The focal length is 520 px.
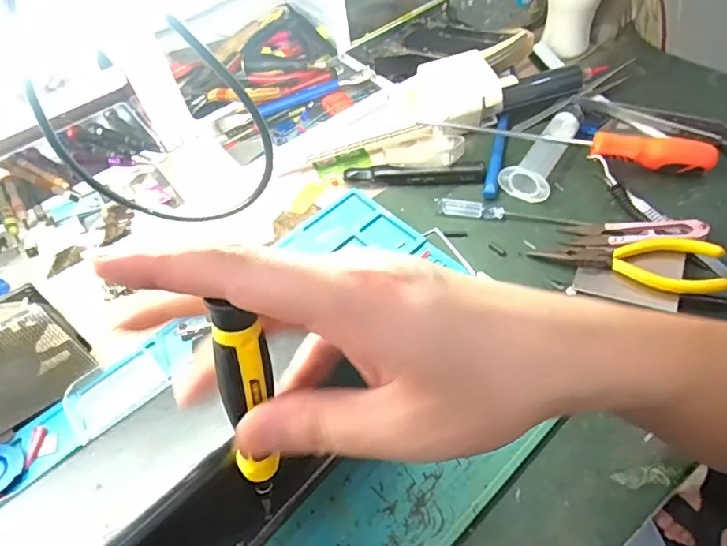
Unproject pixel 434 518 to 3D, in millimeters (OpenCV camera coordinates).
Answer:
(41, 143, 299)

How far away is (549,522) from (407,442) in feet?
0.603

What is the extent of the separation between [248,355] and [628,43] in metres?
0.566

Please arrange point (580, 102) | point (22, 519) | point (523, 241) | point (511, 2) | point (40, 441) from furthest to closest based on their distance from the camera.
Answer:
point (511, 2) > point (580, 102) > point (523, 241) > point (40, 441) > point (22, 519)

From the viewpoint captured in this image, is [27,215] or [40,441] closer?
[40,441]

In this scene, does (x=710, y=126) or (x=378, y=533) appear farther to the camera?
(x=710, y=126)

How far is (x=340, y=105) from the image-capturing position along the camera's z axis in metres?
0.539

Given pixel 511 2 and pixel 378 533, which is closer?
pixel 378 533

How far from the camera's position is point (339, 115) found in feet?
1.723

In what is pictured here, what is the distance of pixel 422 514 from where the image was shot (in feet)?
0.989

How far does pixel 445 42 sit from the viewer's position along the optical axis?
1.919 feet

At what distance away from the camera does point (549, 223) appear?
42.4 cm

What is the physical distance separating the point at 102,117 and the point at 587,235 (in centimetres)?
50.1

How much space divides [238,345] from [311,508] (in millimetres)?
181

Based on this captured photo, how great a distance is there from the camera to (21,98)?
1.426 ft

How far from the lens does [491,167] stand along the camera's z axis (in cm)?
45.6

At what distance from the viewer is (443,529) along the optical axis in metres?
0.296

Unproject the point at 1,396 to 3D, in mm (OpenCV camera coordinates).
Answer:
(-233, 80, 333)

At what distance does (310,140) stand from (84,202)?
21.9 centimetres

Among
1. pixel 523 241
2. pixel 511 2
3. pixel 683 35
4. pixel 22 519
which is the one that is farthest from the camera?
pixel 683 35

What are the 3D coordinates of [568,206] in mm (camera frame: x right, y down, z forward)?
(174, -56, 436)

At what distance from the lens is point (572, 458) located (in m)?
0.315

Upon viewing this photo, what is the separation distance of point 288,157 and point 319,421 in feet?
1.216
